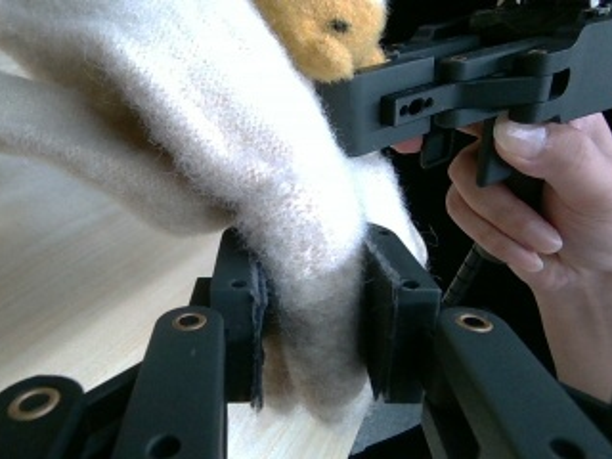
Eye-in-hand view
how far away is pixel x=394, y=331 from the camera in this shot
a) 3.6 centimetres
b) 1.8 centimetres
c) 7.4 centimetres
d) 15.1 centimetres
c) 7.4 centimetres

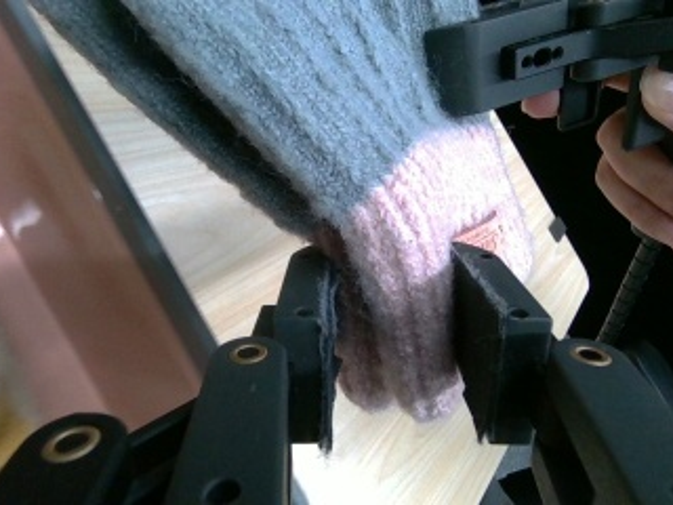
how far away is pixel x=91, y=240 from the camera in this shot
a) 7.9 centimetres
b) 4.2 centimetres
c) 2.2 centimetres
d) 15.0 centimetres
d) 15.0 centimetres

